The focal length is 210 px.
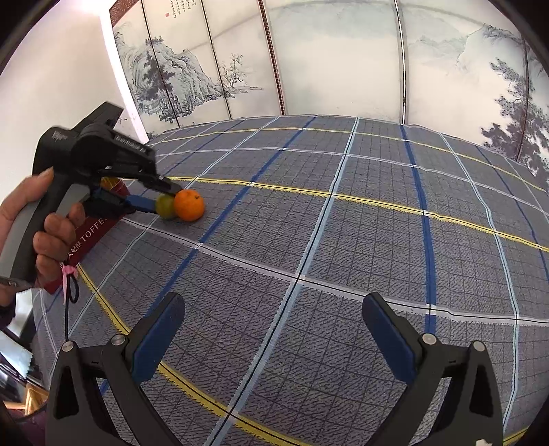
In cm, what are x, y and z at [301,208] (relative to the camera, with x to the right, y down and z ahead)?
(2.9, -2.5, 21.4)

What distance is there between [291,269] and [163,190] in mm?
167

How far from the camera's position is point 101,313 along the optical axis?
155 mm

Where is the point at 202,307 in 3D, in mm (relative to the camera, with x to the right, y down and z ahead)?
(-55, 57, 151)

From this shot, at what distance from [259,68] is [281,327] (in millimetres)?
982

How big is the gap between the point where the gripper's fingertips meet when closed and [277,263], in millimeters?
43

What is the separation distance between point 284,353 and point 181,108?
159.0 centimetres

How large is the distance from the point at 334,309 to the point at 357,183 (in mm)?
160

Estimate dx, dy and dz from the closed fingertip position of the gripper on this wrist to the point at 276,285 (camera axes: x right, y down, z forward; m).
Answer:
(0.002, 0.003, 0.027)

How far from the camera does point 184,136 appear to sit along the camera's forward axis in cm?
56.0

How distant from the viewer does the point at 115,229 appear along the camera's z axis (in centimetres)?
26.2

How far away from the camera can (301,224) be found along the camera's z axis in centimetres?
19.8

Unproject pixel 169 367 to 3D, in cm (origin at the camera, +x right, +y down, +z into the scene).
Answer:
(-7.5, 9.6, 11.6)

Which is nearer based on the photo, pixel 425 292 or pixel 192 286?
pixel 425 292

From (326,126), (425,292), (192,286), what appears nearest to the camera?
(425,292)

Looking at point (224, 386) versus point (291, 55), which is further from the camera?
point (291, 55)

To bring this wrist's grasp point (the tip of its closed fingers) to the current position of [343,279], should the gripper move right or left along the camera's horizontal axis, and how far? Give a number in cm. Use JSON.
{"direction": "right", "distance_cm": 5.1}

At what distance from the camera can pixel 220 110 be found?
1122mm

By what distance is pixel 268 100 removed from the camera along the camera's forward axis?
2.703ft

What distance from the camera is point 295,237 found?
18.8cm

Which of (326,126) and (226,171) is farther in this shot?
(326,126)

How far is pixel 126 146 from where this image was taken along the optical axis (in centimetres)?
14.5

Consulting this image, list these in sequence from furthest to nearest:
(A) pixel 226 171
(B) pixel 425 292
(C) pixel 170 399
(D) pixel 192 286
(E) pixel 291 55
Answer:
(E) pixel 291 55 → (A) pixel 226 171 → (D) pixel 192 286 → (B) pixel 425 292 → (C) pixel 170 399

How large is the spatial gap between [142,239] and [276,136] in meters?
0.302

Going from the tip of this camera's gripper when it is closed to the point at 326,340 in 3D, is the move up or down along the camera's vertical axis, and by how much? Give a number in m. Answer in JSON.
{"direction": "down", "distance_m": 0.031}

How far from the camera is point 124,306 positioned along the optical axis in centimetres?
15.9

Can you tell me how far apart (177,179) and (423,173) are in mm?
380
